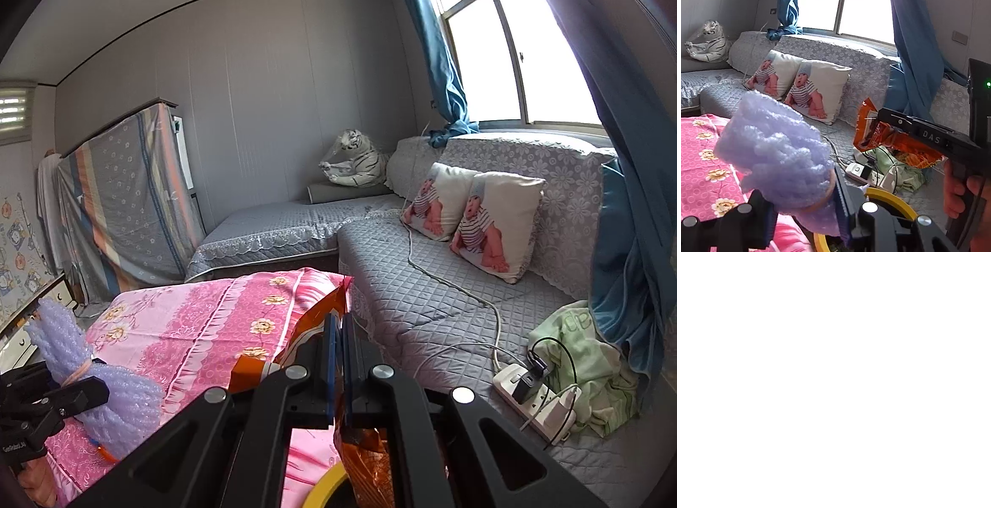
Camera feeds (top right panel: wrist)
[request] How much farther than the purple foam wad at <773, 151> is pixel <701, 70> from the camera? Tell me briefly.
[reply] Around 148.5 cm, I think.
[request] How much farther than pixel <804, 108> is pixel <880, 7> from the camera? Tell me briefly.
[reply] Around 33.8 cm, I think.
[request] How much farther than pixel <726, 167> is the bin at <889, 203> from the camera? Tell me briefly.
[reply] Around 9.6 cm, I think.
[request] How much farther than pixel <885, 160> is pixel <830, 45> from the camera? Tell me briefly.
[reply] Around 59.5 cm, I think.
